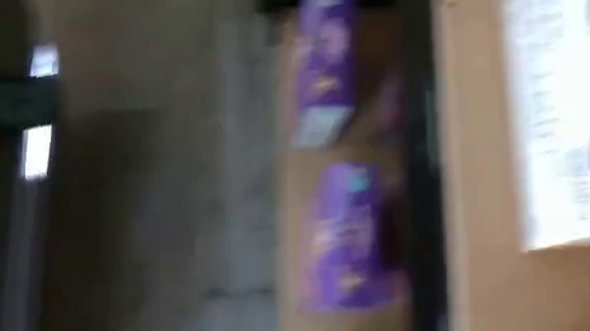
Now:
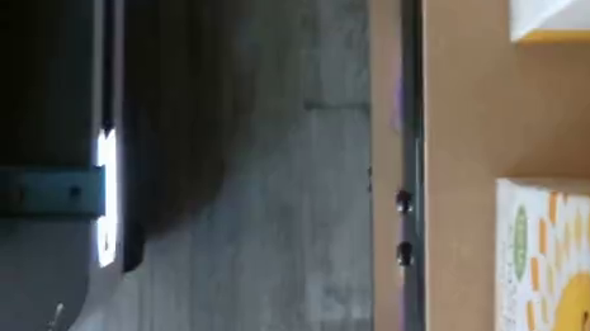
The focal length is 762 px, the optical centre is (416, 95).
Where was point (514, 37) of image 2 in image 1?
[529, 248]
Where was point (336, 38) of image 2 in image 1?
[242, 221]
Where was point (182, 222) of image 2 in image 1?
out of view
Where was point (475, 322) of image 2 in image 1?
out of view
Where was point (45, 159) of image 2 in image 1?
out of view
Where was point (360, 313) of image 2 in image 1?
out of view
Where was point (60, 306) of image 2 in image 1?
out of view
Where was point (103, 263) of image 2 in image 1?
out of view
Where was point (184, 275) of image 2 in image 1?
out of view
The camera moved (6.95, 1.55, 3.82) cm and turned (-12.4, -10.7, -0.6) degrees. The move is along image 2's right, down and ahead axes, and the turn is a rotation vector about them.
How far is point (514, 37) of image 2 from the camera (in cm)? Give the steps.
In image 1: (529, 248)
Lens distortion: small
Without the rotation = (529, 248) rotated by (12.4, 10.7, 0.6) degrees = (676, 86)
Parallax in x = 676 - 514 = 162 px
Pixels from centre = 676 - 416 = 260 px
Depth = (focal length * move right - pixels from centre * move ahead) / parallax = (762 * 6.95 - 260 * 3.82) / 162 = (5295.9 - 993.2) / 162 = 4302.7 / 162 = 26.6 cm
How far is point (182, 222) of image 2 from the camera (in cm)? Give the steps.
In image 1: out of view, so can't triangulate
Depth by eye ≈ 97.6 cm
